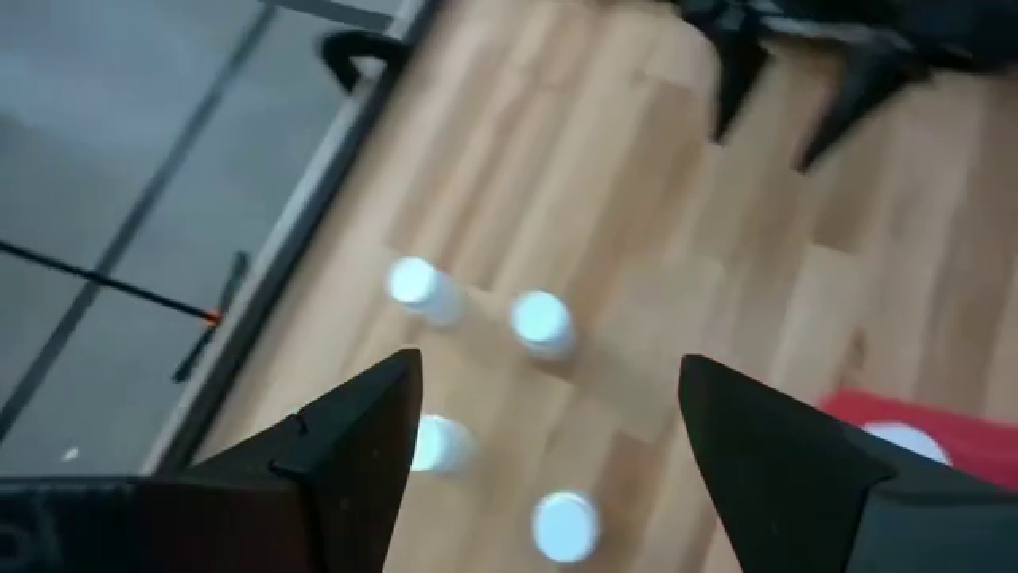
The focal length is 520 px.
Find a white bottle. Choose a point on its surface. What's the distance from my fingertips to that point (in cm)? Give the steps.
Where the fingertips would meet: at (560, 381), depth ≈ 11.0 cm
White bottle: at (422, 288), depth ≈ 37.6 cm
Ahead = object depth - fingertip depth = 37.6 - 11.0 = 26.6 cm
Right of the fingertips ≈ -7.6 cm
Down from the fingertips ≈ -2.1 cm
Straight-line distance = √(ahead² + right² + down²) = √(26.6² + (-7.6)² + (-2.1)²) = 27.7 cm
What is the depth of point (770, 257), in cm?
40.5
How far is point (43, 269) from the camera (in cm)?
171.3
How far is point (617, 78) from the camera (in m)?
0.48
